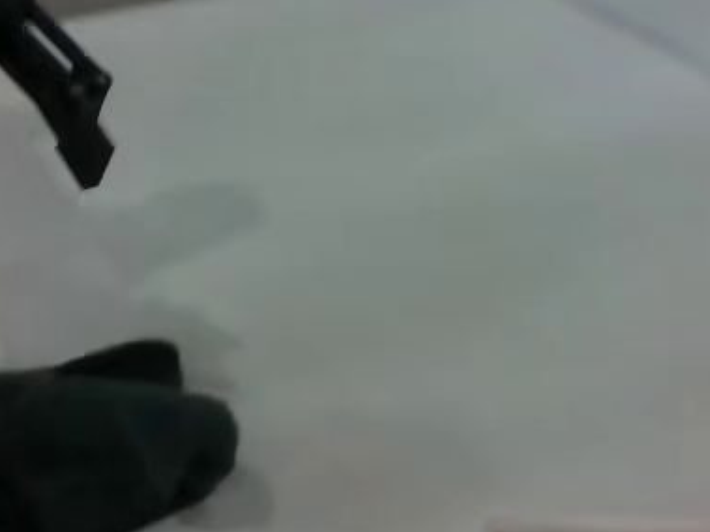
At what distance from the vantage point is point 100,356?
404 millimetres

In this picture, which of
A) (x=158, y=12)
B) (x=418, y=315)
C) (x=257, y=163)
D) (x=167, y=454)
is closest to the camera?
(x=167, y=454)

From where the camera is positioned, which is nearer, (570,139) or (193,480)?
(193,480)

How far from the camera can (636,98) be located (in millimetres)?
599

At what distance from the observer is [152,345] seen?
1.341ft

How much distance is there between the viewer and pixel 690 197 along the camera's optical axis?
1.679 ft

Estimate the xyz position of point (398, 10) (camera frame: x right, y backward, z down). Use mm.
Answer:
(27, -716, -163)

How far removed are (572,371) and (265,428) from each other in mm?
113

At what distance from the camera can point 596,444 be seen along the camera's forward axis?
1.241ft

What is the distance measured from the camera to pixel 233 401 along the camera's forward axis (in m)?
0.405

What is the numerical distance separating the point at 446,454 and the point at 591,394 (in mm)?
61

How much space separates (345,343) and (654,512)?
0.435 feet

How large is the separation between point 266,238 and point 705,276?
0.609ft

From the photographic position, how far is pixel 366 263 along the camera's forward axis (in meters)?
0.477

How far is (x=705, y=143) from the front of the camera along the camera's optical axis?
55.4 cm

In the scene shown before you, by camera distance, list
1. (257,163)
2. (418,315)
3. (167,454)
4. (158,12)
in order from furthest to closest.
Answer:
1. (158,12)
2. (257,163)
3. (418,315)
4. (167,454)

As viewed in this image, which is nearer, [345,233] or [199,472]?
[199,472]

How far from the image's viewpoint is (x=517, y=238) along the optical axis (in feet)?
1.603

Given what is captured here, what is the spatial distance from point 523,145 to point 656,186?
0.239 feet

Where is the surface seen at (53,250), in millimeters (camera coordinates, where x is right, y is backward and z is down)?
(-130, -498, -7)

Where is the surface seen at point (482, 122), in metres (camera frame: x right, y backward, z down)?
(0.066, -0.583, -0.074)

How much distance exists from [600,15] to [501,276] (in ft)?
0.968
